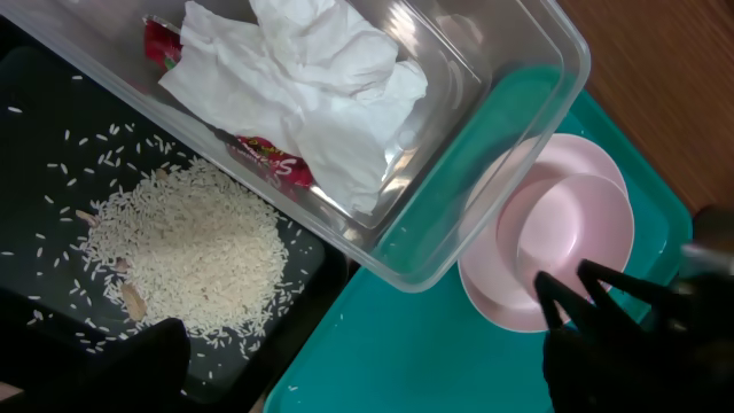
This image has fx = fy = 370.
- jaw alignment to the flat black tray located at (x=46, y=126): 208mm to the left and 14mm up.
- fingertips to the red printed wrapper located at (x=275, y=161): 181mm.
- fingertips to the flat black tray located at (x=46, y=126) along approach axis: 166mm.
